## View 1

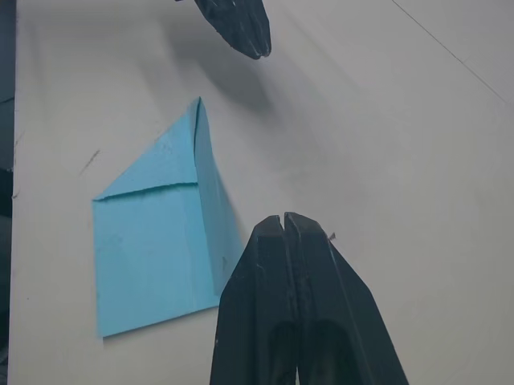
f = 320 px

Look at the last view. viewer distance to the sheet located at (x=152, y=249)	16cm
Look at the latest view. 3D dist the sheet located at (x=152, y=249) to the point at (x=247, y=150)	8cm
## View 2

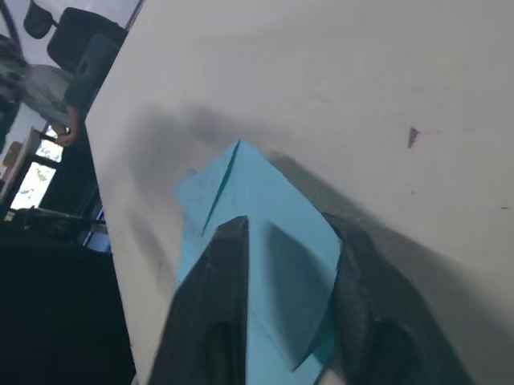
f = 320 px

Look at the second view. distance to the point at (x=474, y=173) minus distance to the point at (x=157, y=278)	-10cm
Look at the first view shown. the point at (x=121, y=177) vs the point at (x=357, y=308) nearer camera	The point at (x=357, y=308)
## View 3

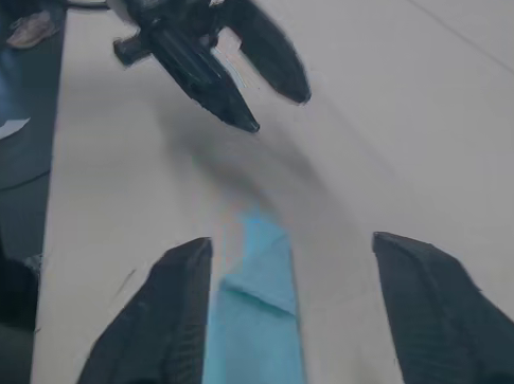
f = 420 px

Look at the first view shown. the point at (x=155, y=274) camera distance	15cm
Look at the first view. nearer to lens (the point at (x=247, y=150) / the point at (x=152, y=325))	The point at (x=152, y=325)
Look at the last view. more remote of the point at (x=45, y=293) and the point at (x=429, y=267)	The point at (x=45, y=293)
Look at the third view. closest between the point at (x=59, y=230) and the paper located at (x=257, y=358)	The paper located at (x=257, y=358)
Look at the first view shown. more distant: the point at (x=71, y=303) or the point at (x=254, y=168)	The point at (x=254, y=168)
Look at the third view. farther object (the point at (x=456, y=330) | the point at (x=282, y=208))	The point at (x=282, y=208)
